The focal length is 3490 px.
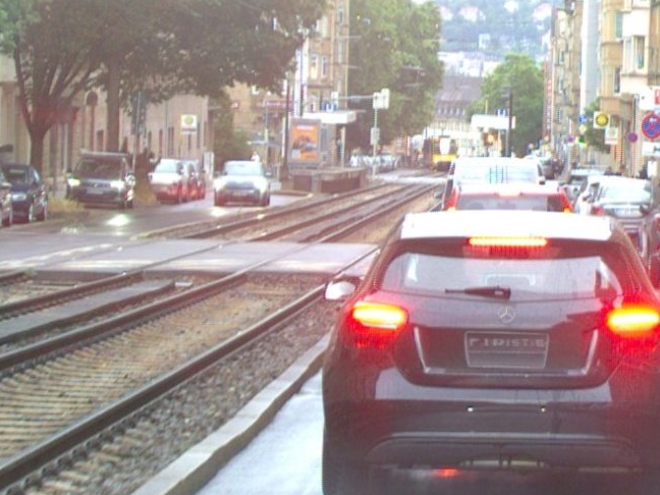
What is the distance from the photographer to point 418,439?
1591 centimetres

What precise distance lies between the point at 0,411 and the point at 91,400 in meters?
1.44

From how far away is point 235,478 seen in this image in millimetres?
17851

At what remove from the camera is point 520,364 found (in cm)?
1589

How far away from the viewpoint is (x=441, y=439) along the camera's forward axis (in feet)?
52.3

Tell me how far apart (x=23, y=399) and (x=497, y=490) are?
865 cm

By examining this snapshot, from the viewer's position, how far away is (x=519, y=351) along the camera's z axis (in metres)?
15.9

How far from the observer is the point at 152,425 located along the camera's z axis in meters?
21.8

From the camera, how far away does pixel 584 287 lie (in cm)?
1598

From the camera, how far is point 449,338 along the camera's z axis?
16.0m

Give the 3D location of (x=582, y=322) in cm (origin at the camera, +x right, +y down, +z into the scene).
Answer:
(115, 34, 1595)

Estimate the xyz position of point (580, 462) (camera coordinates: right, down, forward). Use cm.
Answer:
(114, 98, 1588)

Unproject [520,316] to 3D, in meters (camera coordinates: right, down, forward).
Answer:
(0.87, 0.31, 15.97)

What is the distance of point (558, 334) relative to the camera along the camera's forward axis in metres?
16.0

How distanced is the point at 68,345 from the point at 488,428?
14043 millimetres
